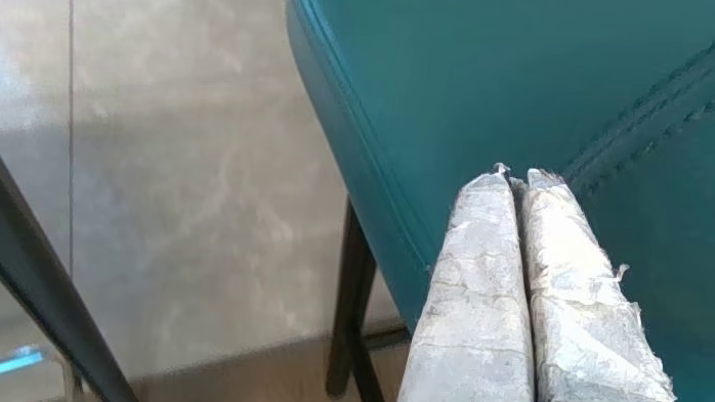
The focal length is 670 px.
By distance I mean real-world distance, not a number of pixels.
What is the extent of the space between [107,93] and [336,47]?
1044mm

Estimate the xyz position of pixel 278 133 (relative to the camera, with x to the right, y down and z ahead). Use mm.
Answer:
(-136, -120, 1225)

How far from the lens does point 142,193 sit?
43.86 inches

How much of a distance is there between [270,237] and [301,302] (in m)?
0.132

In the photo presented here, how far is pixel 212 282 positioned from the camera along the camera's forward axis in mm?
995

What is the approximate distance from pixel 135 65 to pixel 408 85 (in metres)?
1.097

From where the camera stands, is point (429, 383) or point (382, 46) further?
point (382, 46)

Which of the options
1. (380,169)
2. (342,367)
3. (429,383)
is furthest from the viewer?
(342,367)

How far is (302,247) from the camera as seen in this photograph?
104.2 cm

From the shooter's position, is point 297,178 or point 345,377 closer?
point 345,377

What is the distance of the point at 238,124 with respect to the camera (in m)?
1.240

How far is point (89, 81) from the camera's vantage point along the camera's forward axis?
4.265 ft

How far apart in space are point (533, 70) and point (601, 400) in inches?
11.08

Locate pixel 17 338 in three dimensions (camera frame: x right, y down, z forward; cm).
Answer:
(-43.8, 18.1, 93.0)

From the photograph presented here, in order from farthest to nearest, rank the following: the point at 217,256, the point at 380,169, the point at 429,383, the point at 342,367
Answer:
the point at 217,256
the point at 342,367
the point at 380,169
the point at 429,383

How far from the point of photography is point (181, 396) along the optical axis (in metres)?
0.870

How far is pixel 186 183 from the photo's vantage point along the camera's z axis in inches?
44.66

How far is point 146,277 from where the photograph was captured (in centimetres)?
100.0

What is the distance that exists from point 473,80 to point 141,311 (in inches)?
29.55

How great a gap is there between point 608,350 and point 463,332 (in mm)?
19

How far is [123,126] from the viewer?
1.229 m

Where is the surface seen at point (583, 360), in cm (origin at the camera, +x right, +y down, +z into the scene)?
(2.9, 2.0, 8.2)

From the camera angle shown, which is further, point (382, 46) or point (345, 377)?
point (345, 377)
